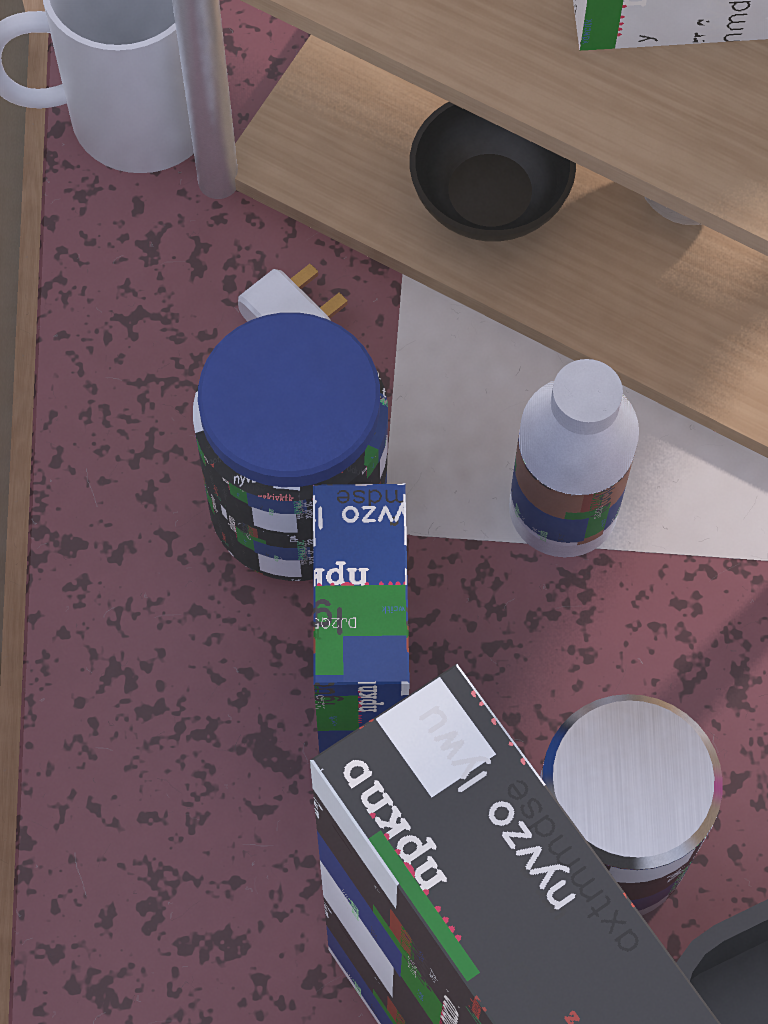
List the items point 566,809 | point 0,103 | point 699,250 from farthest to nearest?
point 0,103 → point 699,250 → point 566,809

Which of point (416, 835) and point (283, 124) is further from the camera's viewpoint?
point (283, 124)

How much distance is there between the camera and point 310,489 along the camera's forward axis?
94.2 cm

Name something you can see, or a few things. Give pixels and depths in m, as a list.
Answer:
- bowl (486, 176): 1.108 m
- jar (285, 434): 0.933 m

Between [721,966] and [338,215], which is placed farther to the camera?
[338,215]

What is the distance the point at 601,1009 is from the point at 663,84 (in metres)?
0.433

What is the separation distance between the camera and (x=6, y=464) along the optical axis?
182.5cm

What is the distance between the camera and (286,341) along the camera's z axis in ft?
3.118

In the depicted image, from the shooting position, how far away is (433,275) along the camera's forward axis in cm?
109.1

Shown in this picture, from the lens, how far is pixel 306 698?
101.9 centimetres

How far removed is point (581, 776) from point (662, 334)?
0.277 metres

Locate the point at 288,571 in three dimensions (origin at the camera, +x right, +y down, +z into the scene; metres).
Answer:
(-0.045, 0.028, 1.023)

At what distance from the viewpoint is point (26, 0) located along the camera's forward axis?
202.3cm

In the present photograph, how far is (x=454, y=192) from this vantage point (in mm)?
1105

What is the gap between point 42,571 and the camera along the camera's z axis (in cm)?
104.2

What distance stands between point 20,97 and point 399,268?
210 mm

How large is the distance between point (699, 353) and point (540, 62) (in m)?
0.201

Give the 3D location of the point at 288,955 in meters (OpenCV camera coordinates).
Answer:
(-0.043, 0.198, 0.973)
